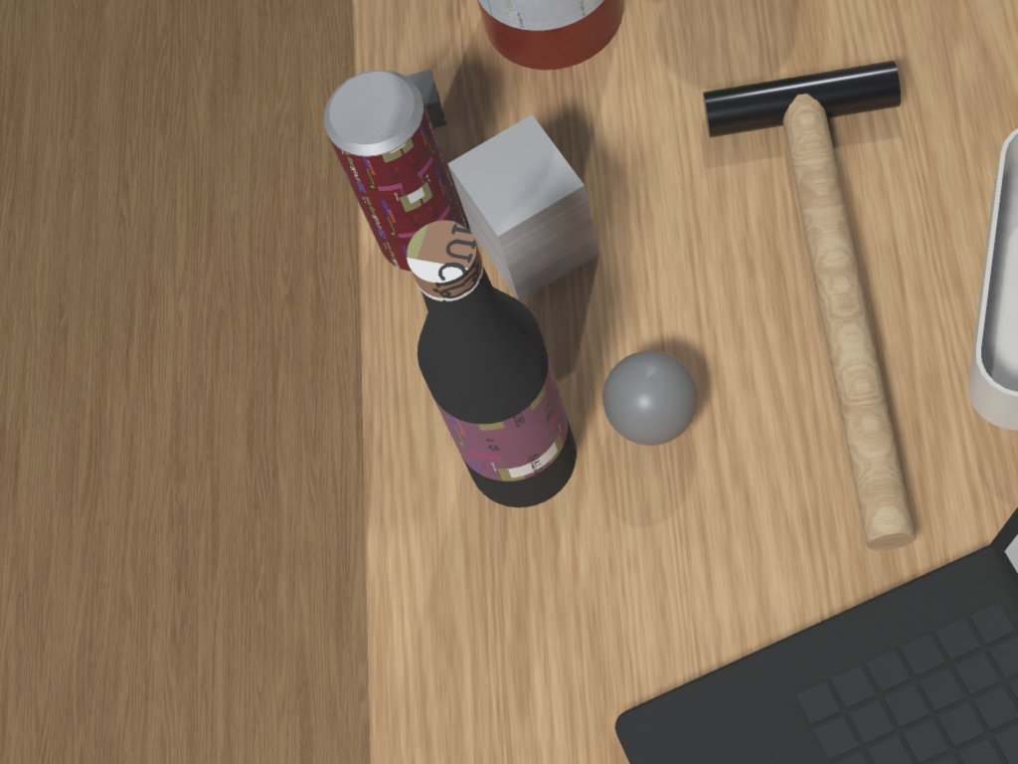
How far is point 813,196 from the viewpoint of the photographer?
913mm

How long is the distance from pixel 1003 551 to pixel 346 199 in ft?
4.068

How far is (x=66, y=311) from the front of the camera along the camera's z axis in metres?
1.935

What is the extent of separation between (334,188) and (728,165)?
1.051 m

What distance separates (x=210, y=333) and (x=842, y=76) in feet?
3.602

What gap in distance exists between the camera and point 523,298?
941 mm

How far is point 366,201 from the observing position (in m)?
0.892

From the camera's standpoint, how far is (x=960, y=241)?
2.999 feet

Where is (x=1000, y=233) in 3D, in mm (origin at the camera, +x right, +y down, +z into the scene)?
(272, -82, 909)

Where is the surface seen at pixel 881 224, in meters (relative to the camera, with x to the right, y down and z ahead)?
(0.210, -0.089, 0.926)

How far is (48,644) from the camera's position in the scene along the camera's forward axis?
5.778 feet

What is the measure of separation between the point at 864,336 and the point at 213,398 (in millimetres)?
1113

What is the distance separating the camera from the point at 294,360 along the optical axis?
6.100ft

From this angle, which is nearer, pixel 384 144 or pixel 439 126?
pixel 384 144

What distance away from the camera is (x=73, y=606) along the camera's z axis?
69.89 inches

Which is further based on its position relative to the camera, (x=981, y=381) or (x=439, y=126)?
(x=439, y=126)

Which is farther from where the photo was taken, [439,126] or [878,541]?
[439,126]
